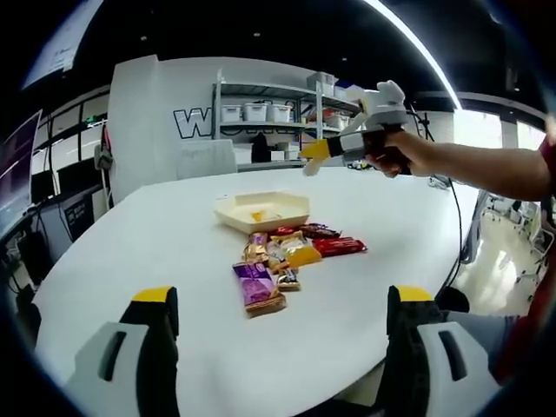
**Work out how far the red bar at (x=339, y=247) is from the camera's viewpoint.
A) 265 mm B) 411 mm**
A)

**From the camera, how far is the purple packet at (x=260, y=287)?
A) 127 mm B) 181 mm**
B)

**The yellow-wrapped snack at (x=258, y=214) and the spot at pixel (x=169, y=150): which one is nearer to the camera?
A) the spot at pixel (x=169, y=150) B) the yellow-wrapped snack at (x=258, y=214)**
B)

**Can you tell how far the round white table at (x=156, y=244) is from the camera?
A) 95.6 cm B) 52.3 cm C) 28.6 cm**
C)

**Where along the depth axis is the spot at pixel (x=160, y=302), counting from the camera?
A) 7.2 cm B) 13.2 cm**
A)

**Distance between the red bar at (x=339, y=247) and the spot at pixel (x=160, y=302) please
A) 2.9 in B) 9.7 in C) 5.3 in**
B)

